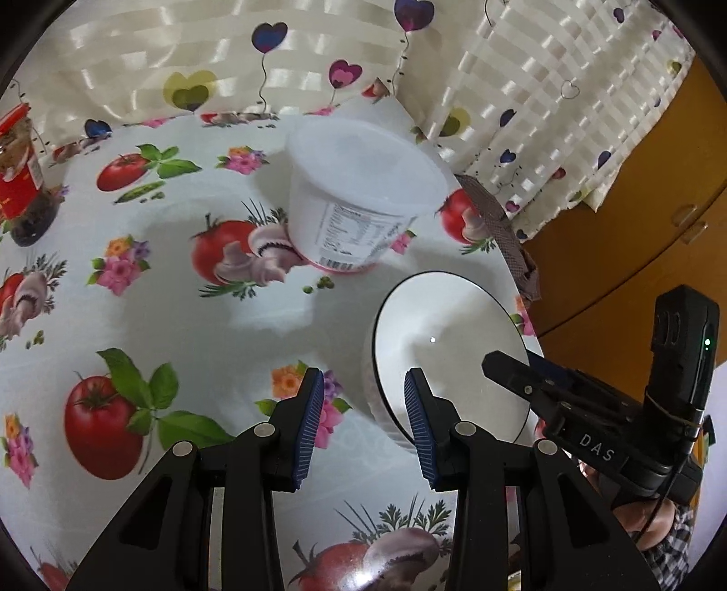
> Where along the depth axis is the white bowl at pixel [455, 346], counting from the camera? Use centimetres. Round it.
16 centimetres
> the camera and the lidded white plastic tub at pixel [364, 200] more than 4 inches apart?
yes
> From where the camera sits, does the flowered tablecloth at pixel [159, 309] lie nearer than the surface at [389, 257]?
yes
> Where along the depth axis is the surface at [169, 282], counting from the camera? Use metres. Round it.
0.17 metres
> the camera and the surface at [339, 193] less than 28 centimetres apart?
yes
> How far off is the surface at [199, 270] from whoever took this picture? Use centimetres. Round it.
18 centimetres
